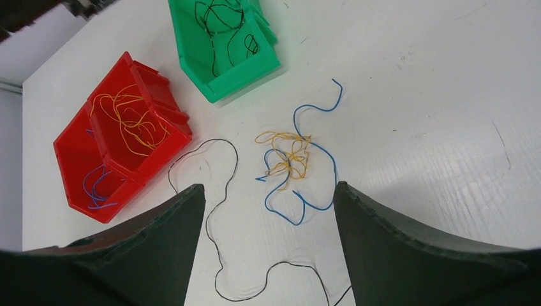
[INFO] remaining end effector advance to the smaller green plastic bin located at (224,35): 14.0 in
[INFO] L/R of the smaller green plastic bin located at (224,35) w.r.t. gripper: left
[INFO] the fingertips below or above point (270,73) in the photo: below
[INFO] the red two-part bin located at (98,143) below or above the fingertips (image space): above
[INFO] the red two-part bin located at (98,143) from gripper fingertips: 15.9 in
